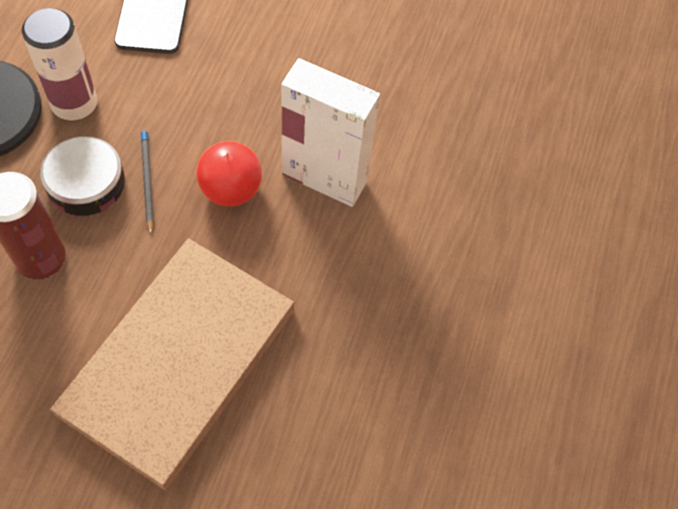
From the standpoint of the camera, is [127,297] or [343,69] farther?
[343,69]

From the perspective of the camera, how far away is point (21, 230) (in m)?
0.83

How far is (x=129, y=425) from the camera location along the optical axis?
2.762ft

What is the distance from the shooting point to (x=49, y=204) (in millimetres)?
971

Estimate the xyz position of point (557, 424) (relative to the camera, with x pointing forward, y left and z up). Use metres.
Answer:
(0.890, -0.218, -0.170)

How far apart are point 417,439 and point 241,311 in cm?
21.7

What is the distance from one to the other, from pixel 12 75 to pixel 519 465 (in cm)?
70.5

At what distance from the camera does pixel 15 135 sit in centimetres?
98.7

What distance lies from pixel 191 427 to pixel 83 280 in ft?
0.68

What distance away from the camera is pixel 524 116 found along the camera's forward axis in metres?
1.06

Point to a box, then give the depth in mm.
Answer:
(174, 363), 872 mm

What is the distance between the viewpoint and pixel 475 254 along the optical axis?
0.97 metres

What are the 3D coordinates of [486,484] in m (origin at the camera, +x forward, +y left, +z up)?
(0.859, -0.142, -0.222)

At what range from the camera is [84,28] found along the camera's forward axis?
1.08 m

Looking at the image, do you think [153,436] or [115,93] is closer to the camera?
[153,436]

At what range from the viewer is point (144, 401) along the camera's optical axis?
0.85 metres

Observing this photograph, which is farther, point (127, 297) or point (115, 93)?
point (115, 93)

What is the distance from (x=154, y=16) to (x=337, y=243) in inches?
14.77
